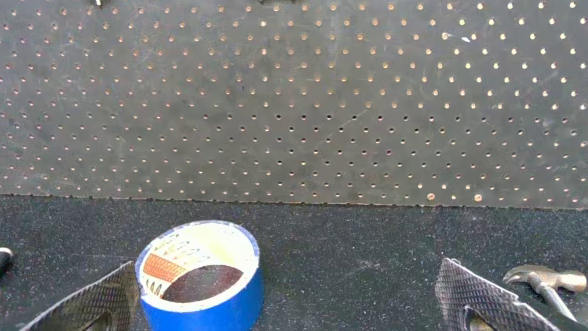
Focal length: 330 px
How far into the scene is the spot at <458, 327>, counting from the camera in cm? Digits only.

8.8

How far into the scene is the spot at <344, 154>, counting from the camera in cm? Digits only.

35.3

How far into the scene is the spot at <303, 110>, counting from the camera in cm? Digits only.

33.5

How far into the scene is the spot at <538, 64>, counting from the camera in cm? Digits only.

30.7

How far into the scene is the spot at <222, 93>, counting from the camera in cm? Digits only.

33.3

